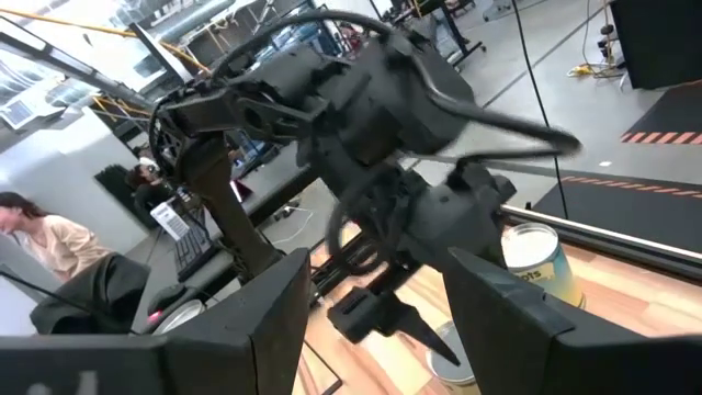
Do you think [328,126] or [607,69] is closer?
[328,126]

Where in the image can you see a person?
(38, 235)

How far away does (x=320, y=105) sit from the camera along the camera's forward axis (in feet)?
0.832

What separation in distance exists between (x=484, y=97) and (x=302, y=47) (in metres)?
3.636

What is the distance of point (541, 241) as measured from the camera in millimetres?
381

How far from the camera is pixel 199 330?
0.058m

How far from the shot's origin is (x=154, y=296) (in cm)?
101.0

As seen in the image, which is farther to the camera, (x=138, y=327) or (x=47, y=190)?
(x=47, y=190)

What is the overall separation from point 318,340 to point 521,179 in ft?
6.310

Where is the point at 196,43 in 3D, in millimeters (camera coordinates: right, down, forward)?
(-1986, -2069, 4622)

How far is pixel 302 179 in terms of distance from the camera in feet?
3.370

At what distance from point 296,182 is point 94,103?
188.56 inches

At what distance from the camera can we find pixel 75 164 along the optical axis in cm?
455.7

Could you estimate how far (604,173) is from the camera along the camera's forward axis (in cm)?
174.8

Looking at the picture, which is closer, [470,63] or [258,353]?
[258,353]

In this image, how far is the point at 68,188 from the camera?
14.959 feet

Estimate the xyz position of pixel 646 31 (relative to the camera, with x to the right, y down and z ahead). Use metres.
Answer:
(1.628, -0.921, 1.905)

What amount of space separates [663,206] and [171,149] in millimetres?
1771
